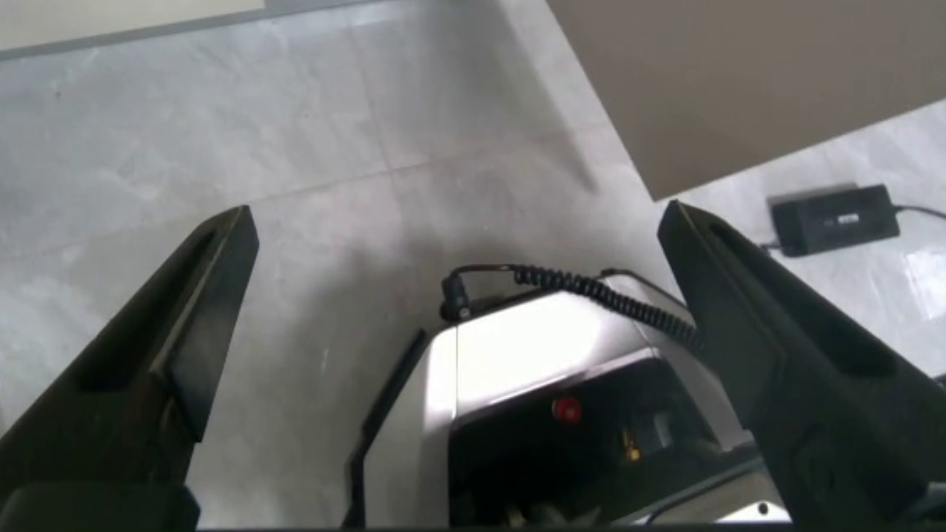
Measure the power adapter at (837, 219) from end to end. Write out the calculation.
Physical size ≈ 20.9 cm
Edges: (776, 231), (898, 208)
Size in pixels = √((898 - 776)² + (231 - 208)²) = 124 px
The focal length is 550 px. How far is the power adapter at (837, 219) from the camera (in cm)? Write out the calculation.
Depth = focal length × physical size / size in pixels = 550 × 20.9 / 124 = 92.7 cm
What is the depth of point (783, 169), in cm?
91.8
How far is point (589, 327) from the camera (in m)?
0.563
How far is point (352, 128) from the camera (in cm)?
78.2
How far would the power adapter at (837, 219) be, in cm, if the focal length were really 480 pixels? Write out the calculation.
Depth = focal length × physical size / size in pixels = 480 × 20.9 / 124 = 80.9 cm
